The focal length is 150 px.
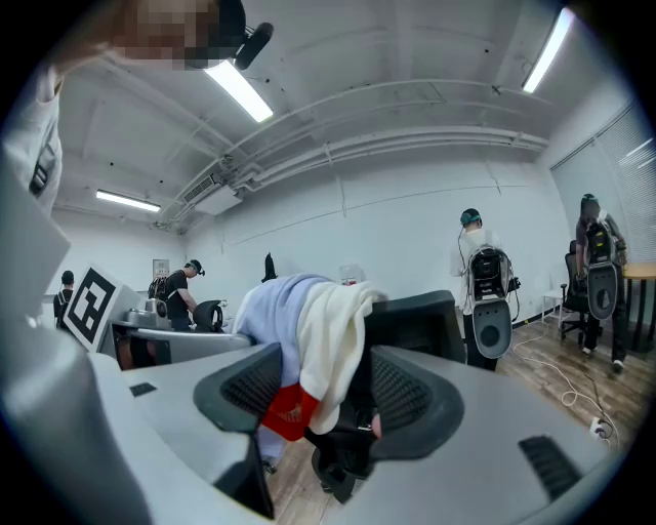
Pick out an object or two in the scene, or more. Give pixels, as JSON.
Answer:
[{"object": "person", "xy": [482, 276]}]

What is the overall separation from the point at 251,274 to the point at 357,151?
8.029 feet

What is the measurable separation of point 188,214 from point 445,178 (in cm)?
510.4

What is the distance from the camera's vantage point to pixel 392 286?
1870mm

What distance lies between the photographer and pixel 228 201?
2.317 meters

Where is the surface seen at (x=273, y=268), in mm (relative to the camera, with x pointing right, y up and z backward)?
(-769, -2, -2095)

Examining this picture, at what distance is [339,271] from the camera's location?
6.164 feet

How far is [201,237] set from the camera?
3.072 meters

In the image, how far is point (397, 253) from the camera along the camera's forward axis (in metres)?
1.862

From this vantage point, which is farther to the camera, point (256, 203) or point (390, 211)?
point (256, 203)

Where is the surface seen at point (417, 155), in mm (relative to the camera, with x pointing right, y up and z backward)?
(1322, 1661, -1781)

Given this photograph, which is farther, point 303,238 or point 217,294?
point 217,294

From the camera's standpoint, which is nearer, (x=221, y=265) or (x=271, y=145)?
(x=271, y=145)

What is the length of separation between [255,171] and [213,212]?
1.338 metres

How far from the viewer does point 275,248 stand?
2.392 metres

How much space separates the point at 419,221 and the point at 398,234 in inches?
13.16

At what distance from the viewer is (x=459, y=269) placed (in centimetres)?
105.3

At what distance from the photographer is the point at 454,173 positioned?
5.298ft
